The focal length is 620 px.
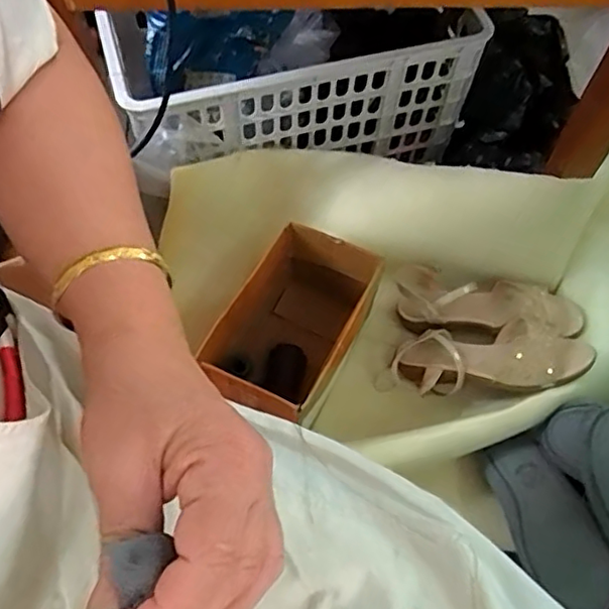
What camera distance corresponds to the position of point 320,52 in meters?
0.83

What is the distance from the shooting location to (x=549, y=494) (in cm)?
73.1

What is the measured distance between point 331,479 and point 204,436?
0.16m

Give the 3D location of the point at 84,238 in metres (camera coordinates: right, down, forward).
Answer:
(-0.104, -0.031, 0.293)

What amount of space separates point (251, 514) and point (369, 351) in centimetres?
65.3

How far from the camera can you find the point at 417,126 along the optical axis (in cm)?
93.8

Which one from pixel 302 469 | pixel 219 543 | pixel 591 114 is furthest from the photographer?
pixel 591 114

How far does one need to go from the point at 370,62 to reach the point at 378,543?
24.69 inches

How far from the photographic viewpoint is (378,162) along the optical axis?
86.1cm

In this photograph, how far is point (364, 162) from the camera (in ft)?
2.85

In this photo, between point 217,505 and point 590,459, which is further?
point 590,459

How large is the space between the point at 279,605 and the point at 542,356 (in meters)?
0.53

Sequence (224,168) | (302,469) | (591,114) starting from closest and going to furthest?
(302,469) → (591,114) → (224,168)

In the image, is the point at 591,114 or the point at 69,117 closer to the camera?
the point at 69,117

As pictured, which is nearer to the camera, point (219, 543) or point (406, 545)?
point (219, 543)

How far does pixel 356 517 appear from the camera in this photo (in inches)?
14.19

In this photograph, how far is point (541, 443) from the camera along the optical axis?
76.1cm

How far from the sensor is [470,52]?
833 millimetres

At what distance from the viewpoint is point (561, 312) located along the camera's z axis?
2.771ft

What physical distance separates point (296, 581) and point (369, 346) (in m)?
0.57

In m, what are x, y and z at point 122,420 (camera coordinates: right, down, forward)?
(-0.071, 0.046, 0.241)

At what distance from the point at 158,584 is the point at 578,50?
3.858 feet

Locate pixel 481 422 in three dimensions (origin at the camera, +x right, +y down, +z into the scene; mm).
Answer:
(209, 140, 730)
